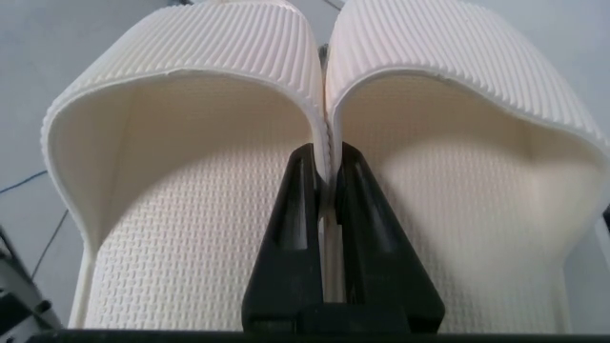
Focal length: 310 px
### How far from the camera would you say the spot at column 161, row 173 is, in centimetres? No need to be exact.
approximately 20 centimetres

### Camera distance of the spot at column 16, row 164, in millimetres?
approximately 1211 millimetres

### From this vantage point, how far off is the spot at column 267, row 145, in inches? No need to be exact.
approximately 8 inches

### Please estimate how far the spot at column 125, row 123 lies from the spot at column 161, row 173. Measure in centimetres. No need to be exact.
approximately 4 centimetres

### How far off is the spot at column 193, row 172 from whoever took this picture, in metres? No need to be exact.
approximately 0.20 metres

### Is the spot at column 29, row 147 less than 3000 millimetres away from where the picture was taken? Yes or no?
yes

